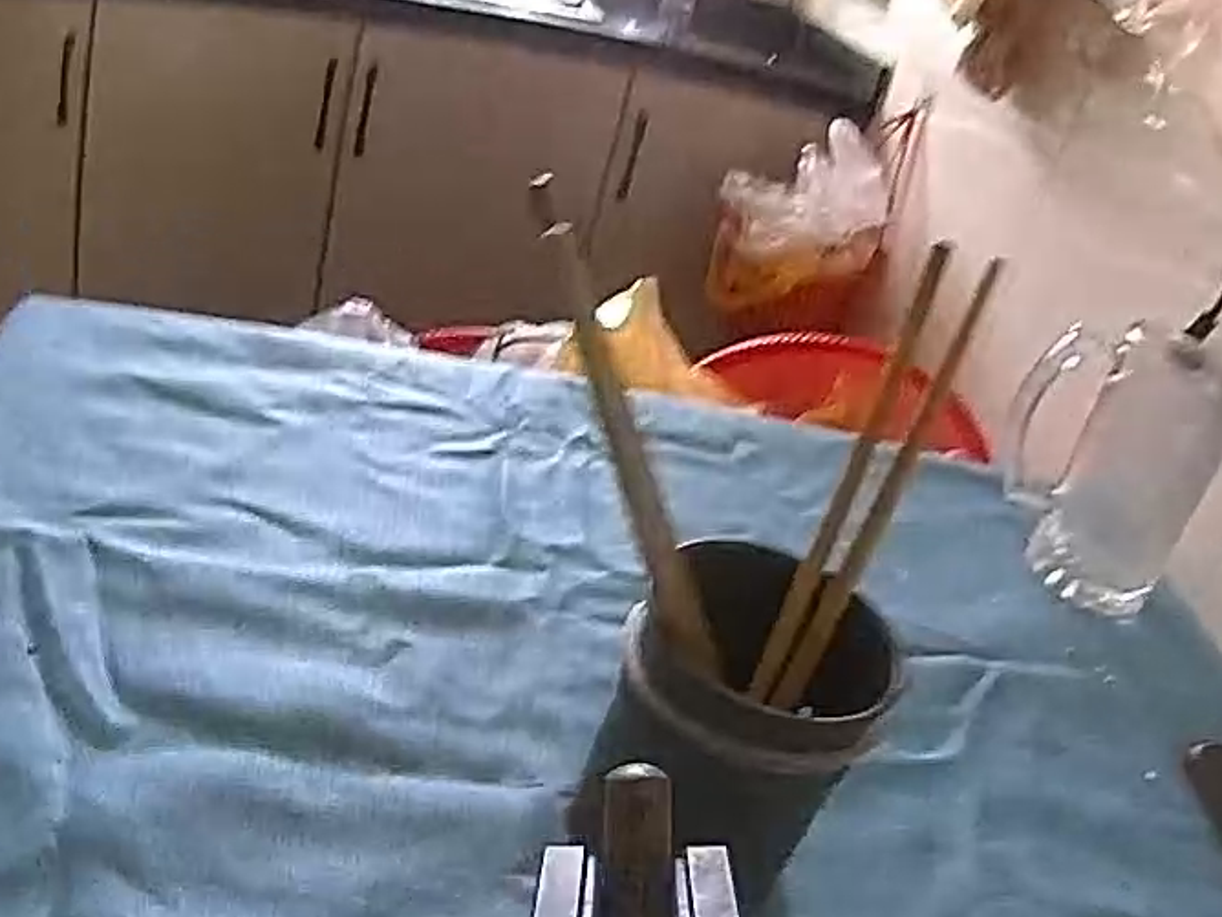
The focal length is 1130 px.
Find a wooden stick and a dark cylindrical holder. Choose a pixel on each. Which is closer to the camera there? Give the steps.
Wooden stick: pixel (884, 398), depth ≈ 35.4 cm
Dark cylindrical holder: pixel (752, 771), depth ≈ 31.2 cm
Comparison: 31.2 < 35.4
Answer: dark cylindrical holder
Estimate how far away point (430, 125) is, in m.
1.405
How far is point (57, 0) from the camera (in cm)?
120.4
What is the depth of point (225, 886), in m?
0.319
